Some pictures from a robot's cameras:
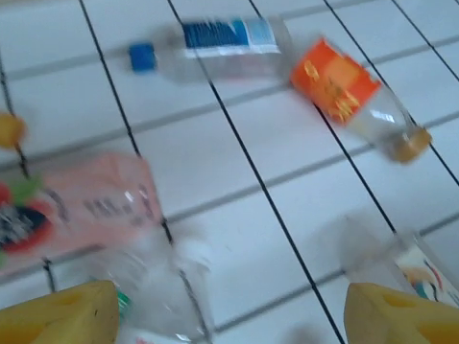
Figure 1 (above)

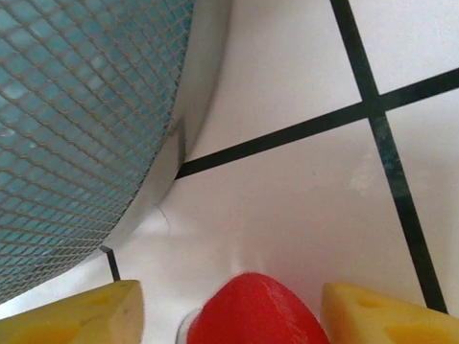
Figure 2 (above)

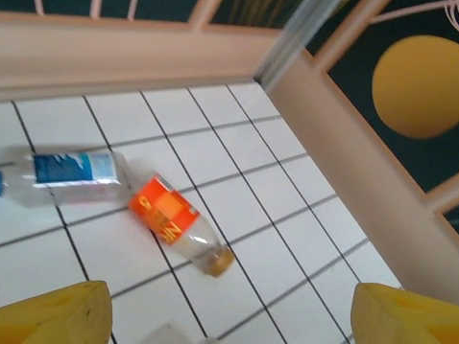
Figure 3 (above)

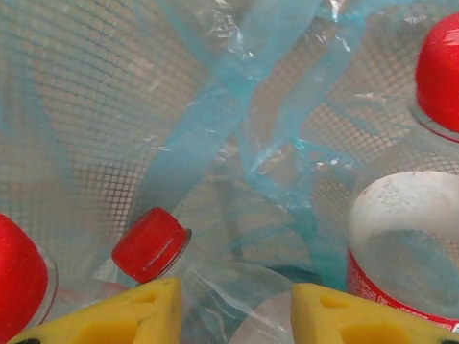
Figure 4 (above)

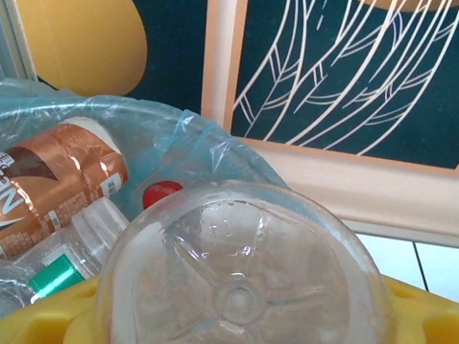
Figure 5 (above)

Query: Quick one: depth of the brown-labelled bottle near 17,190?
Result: 203 millimeters
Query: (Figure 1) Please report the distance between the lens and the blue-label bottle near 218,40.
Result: 366 millimeters
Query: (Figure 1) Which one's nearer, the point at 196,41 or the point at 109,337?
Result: the point at 109,337
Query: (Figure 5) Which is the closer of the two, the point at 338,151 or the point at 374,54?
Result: the point at 374,54
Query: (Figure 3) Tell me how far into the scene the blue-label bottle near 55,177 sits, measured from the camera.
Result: 419 millimeters
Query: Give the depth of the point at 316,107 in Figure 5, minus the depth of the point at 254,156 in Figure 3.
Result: -221 millimeters
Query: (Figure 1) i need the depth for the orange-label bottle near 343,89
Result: 365 millimeters
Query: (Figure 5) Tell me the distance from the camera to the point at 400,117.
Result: 466 millimeters
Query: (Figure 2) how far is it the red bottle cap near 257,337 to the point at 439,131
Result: 58 millimeters
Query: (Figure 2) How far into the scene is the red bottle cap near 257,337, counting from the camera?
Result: 79 millimeters
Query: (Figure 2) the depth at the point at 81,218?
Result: 89 millimeters
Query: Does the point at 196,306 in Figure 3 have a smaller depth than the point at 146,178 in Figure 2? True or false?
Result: false
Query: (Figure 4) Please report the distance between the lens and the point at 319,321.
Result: 73 millimeters
